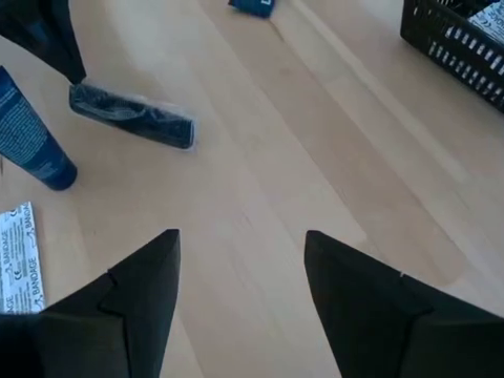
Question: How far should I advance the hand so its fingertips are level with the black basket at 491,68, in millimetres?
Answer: 169 mm

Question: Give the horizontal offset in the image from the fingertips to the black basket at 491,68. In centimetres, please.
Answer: right 19.4 cm

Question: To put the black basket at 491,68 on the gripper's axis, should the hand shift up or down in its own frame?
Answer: up

